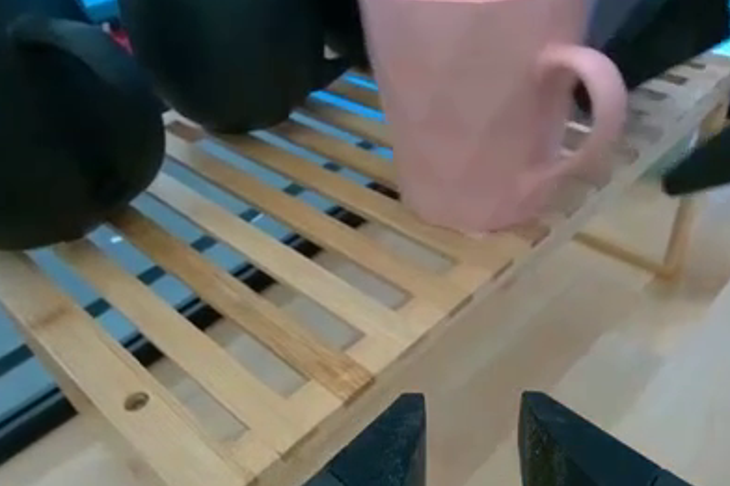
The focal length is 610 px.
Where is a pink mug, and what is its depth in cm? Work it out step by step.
Position in the image: (477, 90)
Opposite edges: (384, 109), (614, 63)
Size in the image = √((614 − 384)² + (109 − 63)²) = 235 px
Actual size ≈ 8.6 cm
Distance from the camera = focal length × actual size / size in the image = 610 × 8.6 / 235 = 22.3 cm
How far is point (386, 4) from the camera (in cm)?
20.1
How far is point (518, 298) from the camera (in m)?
0.47
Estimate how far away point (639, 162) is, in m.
0.31
